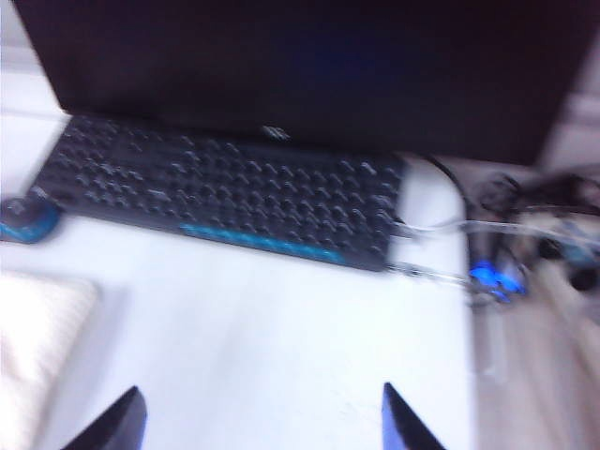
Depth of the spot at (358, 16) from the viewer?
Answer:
About 0.344 m.
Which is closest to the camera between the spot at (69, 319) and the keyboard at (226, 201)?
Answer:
The closer one is the spot at (69, 319).
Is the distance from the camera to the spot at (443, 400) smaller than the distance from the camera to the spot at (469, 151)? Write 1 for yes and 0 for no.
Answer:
1
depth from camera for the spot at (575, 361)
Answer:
About 0.440 m from the camera.
